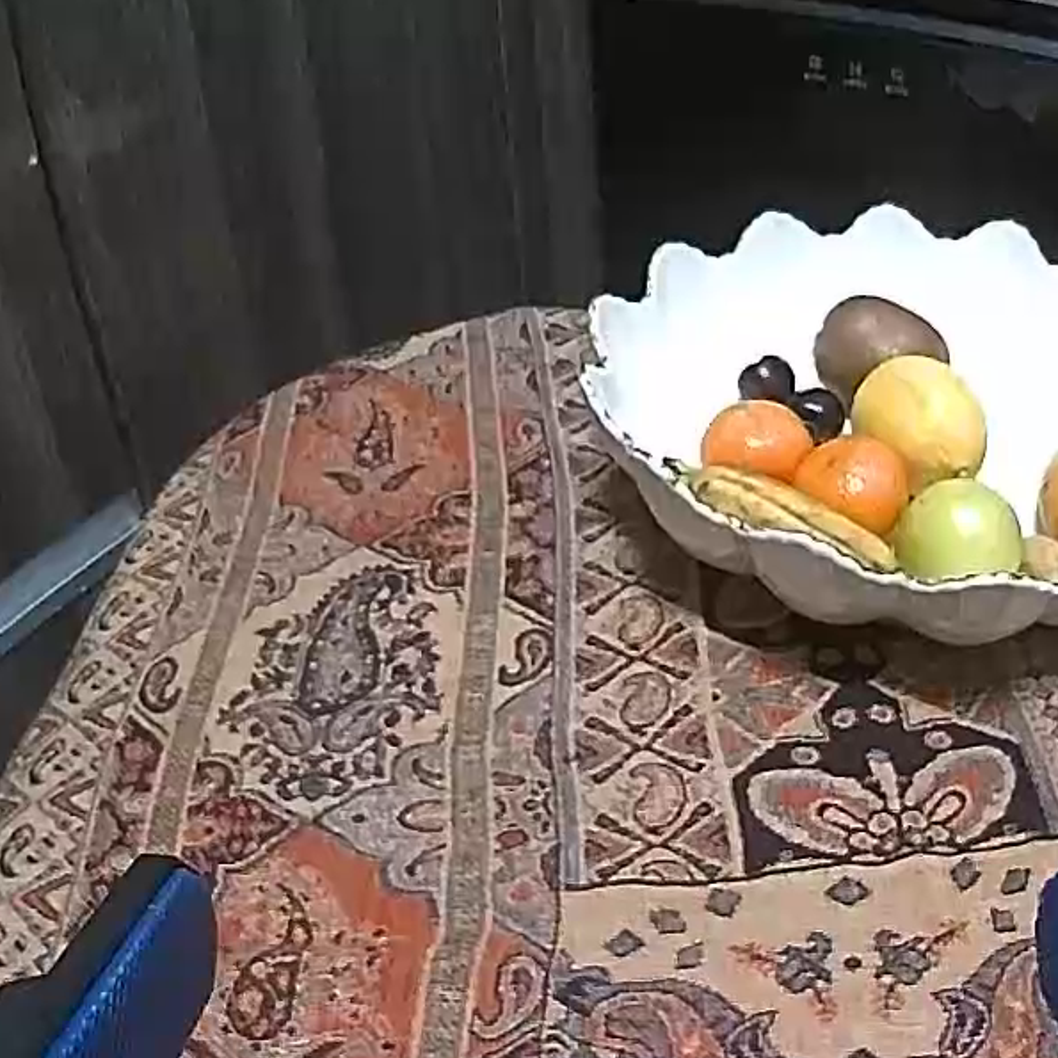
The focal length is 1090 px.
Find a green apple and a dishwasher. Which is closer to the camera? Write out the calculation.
Green apple: at (955, 532), depth ~ 38.2 cm
Dishwasher: at (1032, 123), depth ~ 58.3 cm
Compare the depths: 38.2 < 58.3
Closer: green apple
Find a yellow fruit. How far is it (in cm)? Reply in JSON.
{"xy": [920, 420], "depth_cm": 42.2}
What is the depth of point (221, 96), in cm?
53.1
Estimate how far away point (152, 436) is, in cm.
58.0
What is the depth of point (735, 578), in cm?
43.3
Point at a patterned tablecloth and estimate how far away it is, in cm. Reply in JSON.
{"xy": [641, 959], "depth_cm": 30.3}
